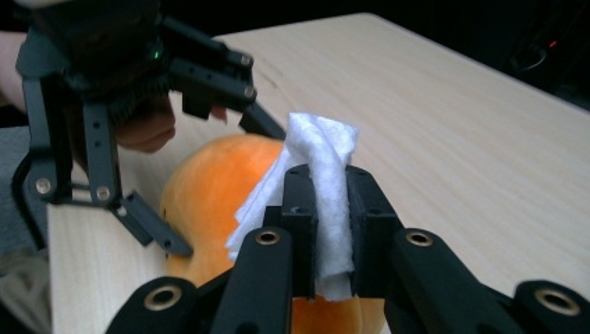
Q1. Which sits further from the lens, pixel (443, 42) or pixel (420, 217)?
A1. pixel (443, 42)

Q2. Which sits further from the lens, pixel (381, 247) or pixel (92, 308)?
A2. pixel (92, 308)

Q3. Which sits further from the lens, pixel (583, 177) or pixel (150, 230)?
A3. pixel (583, 177)

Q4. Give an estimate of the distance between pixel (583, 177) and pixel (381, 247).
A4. around 0.360 meters

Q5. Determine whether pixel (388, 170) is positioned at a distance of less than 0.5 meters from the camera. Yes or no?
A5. yes

